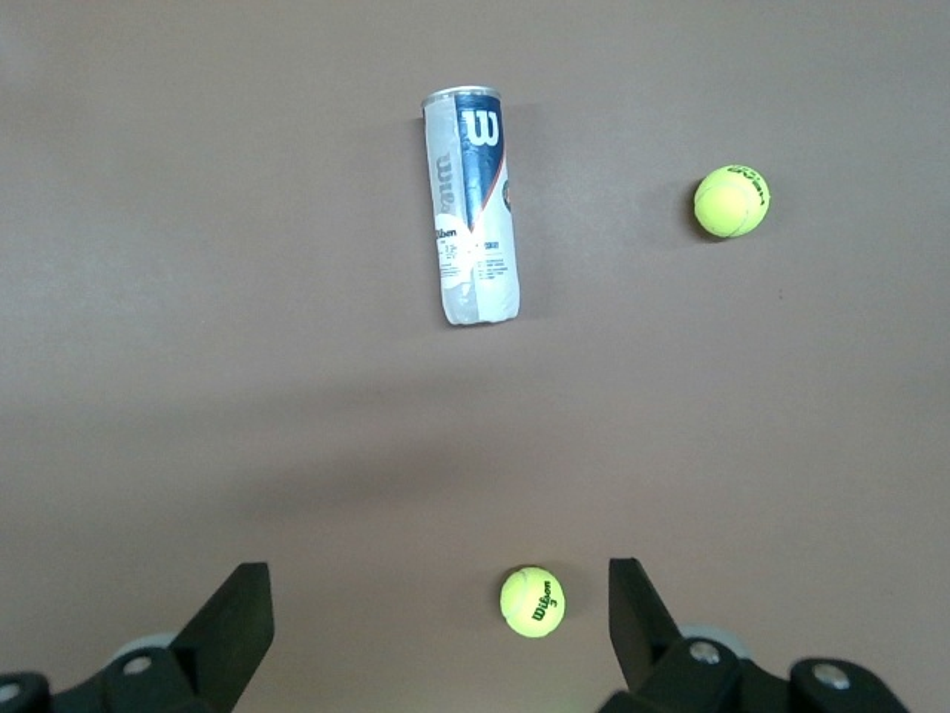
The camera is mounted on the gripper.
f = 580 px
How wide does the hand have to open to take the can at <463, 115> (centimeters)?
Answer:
6.9 cm
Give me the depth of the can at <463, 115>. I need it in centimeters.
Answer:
50.0 cm
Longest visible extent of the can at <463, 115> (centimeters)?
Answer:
20.6 cm
